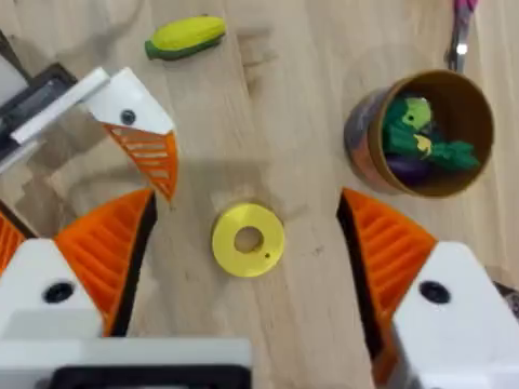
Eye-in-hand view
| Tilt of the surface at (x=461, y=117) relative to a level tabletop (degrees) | 80 |
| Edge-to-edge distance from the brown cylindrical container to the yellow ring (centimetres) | 11 |
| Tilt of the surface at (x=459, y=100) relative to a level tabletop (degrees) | 84 |
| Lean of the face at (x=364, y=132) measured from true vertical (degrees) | 6 |
